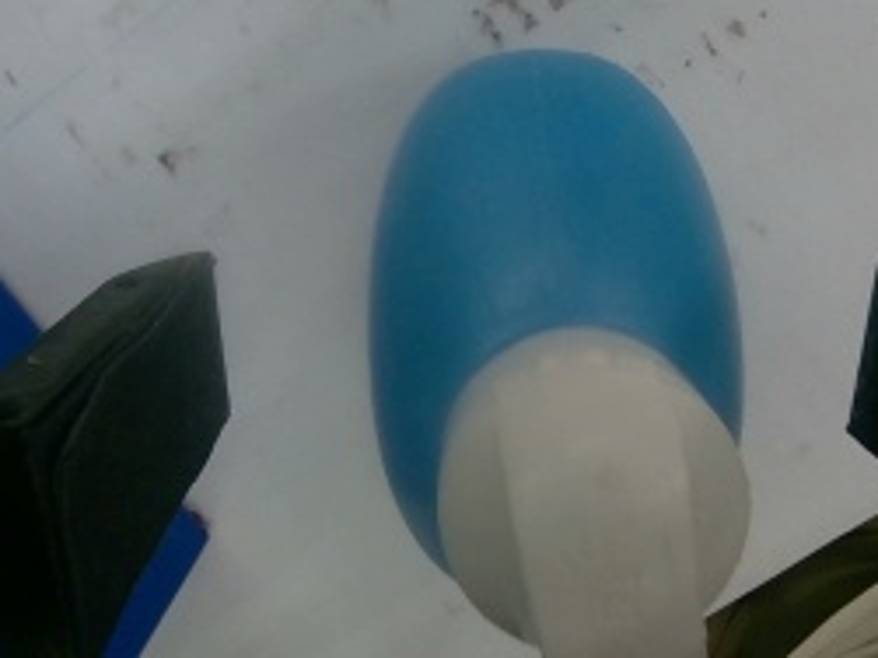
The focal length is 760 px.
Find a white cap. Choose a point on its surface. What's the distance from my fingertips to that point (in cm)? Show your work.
Where the fingertips would meet: at (527, 289), depth ≈ 11.4 cm
White cap: at (592, 509), depth ≈ 7.1 cm
Ahead = object depth - fingertip depth = 7.1 - 11.4 = -4.3 cm
Right of the fingertips ≈ 0.3 cm
Down from the fingertips ≈ 1.8 cm
Distance = √(ahead² + right² + down²) = √((-4.3)² + 0.3² + 1.8²) = 4.7 cm
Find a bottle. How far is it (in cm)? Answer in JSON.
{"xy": [557, 327], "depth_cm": 8.9}
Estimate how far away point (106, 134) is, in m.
0.256
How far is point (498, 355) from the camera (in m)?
0.087
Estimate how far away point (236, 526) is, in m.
0.285
